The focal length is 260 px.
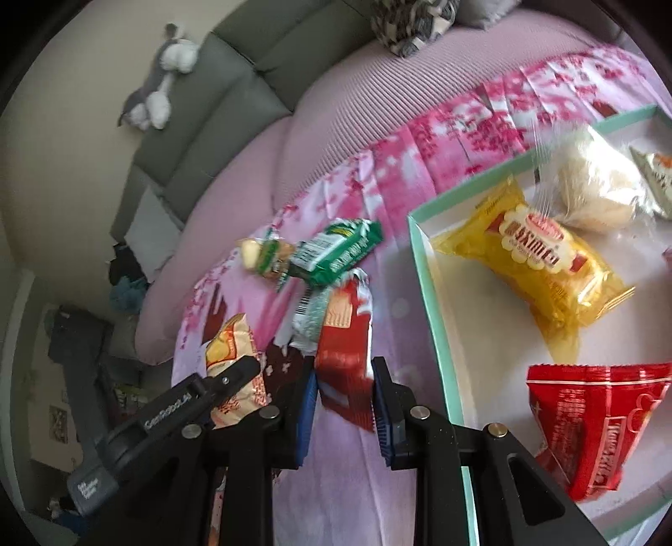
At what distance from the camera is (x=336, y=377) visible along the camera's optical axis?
0.326 ft

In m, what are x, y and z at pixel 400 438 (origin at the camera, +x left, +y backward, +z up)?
(-0.018, -0.069, -0.044)

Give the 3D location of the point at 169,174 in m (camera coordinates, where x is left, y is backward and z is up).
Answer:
(0.829, -0.943, 0.590)

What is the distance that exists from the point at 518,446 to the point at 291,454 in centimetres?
6.9

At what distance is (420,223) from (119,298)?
1.773 m

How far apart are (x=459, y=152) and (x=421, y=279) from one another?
0.142 metres

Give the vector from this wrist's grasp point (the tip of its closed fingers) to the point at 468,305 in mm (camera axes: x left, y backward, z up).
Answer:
(-80, -21, 31)

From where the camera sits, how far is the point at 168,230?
1061 mm

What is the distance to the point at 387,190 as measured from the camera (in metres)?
0.235

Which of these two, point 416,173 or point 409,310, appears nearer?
point 409,310

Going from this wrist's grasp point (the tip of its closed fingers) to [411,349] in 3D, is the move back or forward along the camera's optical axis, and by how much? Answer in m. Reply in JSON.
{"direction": "forward", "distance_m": 0.039}

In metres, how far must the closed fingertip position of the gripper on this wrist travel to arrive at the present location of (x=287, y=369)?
0.129

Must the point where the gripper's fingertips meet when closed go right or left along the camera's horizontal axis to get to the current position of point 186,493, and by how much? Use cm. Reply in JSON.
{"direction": "left", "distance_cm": 3.9}

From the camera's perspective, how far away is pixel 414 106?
0.875 feet

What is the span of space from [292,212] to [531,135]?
303 mm

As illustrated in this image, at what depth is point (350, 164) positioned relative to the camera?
0.973ft

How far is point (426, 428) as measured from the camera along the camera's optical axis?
0.069m

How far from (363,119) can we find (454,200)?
25.6 cm

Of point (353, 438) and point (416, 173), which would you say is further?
point (416, 173)

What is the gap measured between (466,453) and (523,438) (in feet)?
0.261

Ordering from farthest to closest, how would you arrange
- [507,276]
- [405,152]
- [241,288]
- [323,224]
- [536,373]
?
[241,288] → [323,224] → [405,152] → [507,276] → [536,373]

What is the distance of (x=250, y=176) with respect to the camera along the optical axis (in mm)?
602

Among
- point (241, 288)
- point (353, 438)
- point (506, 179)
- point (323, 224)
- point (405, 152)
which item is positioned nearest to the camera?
point (506, 179)

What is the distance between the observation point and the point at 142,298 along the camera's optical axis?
1251mm

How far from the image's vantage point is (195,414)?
11.6 cm

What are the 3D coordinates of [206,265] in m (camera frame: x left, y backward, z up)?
(0.335, -0.582, 0.077)

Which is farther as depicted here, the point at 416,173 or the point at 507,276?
the point at 416,173
